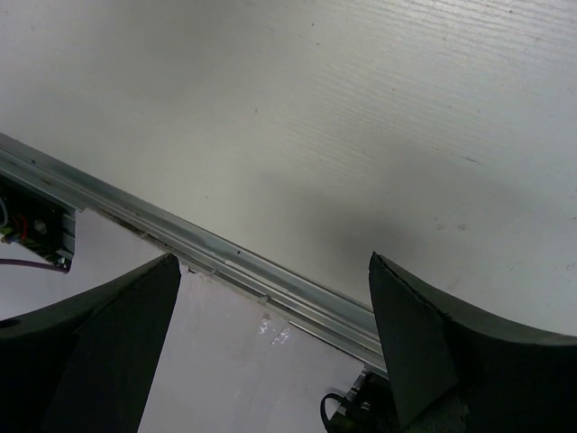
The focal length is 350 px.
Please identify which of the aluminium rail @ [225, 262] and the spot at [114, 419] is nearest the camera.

The spot at [114, 419]

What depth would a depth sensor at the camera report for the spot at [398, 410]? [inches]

4.4 in

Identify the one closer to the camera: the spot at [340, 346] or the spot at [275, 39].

The spot at [275, 39]

